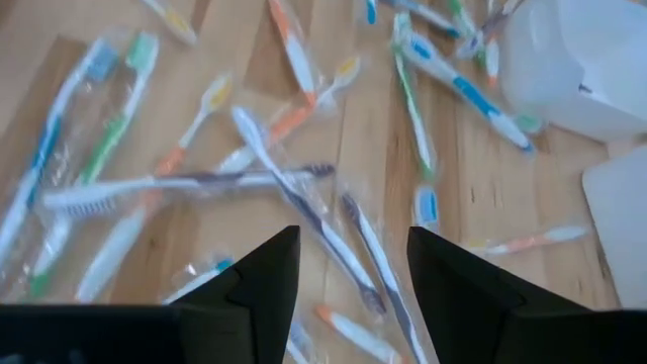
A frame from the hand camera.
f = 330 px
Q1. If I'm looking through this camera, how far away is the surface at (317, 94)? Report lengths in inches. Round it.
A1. 11 in

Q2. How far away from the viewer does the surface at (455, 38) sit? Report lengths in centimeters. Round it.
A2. 37 cm

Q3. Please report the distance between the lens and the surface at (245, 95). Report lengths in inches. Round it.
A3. 10 in

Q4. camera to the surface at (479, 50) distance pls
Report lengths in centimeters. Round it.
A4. 37 cm

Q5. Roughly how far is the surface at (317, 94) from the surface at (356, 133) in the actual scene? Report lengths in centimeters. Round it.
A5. 5 cm

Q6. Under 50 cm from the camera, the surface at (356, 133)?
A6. Yes

